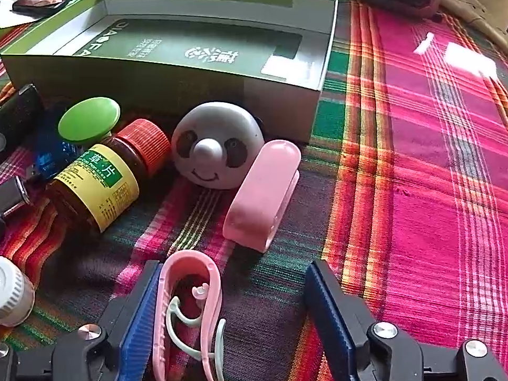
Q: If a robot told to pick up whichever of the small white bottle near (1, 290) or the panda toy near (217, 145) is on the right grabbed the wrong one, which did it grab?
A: The small white bottle
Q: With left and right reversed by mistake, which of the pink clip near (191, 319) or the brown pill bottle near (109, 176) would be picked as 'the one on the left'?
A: The pink clip
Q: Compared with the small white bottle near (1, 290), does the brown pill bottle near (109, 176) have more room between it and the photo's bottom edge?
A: Yes
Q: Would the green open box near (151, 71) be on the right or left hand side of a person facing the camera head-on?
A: Right
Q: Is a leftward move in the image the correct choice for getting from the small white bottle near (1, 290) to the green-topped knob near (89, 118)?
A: No
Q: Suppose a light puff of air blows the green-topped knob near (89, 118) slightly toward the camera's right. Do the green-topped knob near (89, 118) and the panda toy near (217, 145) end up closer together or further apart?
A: Closer together
